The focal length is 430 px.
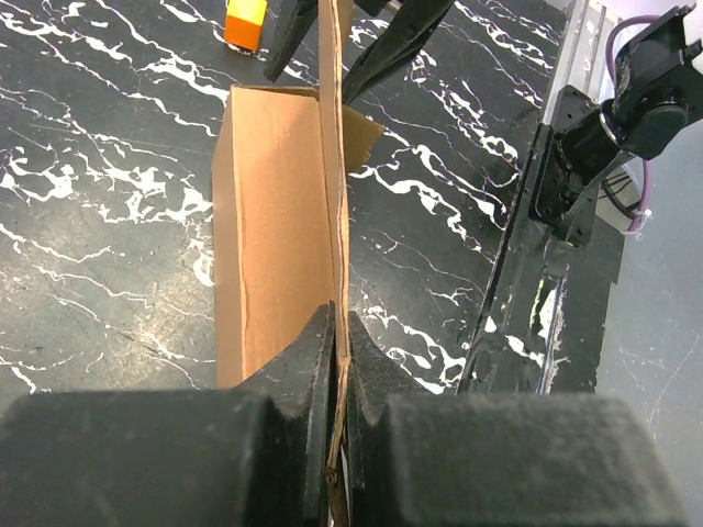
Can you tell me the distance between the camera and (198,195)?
0.310m

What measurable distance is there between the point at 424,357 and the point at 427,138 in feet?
0.668

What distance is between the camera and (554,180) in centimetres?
43.3

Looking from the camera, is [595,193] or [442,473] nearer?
[442,473]

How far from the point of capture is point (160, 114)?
0.321m

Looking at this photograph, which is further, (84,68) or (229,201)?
(84,68)

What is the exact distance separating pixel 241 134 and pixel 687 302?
0.490 metres

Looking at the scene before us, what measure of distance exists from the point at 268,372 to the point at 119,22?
0.363 metres

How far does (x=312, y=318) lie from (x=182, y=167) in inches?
9.02

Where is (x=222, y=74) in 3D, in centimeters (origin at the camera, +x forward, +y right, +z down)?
(35.1, -9.9, -15.8)

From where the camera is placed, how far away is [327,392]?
0.087 meters

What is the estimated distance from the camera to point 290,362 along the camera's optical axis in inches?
3.71

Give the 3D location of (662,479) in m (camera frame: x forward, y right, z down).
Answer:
(0.030, 0.022, 0.015)

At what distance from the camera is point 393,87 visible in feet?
1.343

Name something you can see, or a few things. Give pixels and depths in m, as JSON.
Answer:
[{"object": "orange block", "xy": [246, 25], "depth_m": 0.345}, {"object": "box", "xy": [277, 220], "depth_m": 0.217}]

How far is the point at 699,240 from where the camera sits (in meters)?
0.495

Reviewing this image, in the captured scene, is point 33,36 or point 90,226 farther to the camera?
point 33,36

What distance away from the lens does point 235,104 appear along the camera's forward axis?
0.229m
